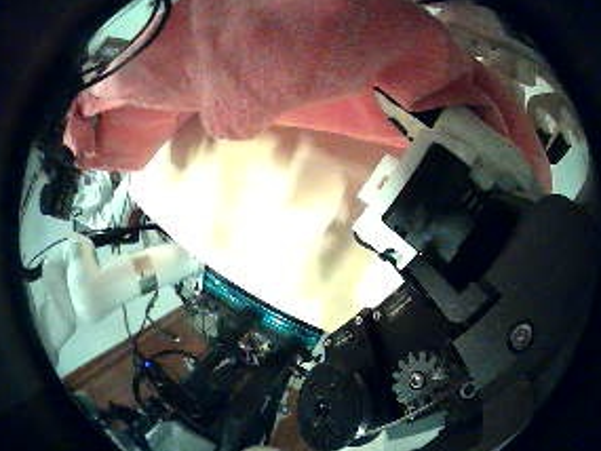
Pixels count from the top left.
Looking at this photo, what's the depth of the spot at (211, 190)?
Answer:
26.5 centimetres.
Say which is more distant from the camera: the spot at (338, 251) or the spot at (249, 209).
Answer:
the spot at (249, 209)
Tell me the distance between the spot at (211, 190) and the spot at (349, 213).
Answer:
About 23.8 centimetres.
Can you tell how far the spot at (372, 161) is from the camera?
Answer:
It's 18.4 centimetres away.
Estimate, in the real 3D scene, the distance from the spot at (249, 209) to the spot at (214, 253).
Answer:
They're about 12.2 centimetres apart.
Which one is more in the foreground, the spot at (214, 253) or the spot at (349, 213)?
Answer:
The spot at (349, 213), by the look of it.
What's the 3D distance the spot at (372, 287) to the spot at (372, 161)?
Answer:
roughly 17.2 centimetres
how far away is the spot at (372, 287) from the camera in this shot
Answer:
Around 20.2 centimetres.
